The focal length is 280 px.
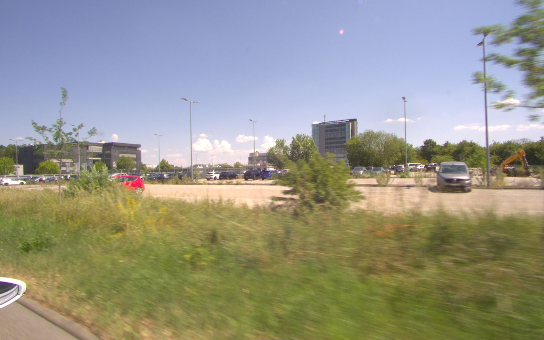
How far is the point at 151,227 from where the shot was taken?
217 inches

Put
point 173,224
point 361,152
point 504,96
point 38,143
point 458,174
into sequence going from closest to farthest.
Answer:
point 504,96 → point 173,224 → point 38,143 → point 458,174 → point 361,152

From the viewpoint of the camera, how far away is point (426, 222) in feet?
19.1

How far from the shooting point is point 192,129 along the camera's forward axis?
3515cm

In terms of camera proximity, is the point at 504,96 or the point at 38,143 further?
the point at 38,143

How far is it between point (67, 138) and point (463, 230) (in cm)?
1365

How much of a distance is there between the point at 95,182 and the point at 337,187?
545 inches

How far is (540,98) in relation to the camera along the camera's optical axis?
355 centimetres

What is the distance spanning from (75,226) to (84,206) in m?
1.72

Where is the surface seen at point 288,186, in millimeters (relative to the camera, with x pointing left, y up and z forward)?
(-453, -310, 7964)

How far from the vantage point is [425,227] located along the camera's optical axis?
563 centimetres

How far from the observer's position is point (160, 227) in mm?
6164

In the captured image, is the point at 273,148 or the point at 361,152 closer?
the point at 361,152

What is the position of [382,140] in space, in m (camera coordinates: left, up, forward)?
(-22.87, 6.85, 57.66)

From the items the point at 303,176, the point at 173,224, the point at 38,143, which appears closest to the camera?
the point at 173,224

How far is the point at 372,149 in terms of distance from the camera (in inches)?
2106

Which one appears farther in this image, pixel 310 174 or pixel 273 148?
pixel 273 148

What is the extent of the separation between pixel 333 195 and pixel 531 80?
4853 millimetres

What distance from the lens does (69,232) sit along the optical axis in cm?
676

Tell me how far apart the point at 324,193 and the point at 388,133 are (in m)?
52.3

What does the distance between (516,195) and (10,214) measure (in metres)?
22.9

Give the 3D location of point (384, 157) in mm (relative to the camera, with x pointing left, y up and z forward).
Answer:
(-22291, 3336, 55256)

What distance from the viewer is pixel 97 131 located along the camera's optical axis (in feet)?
40.2
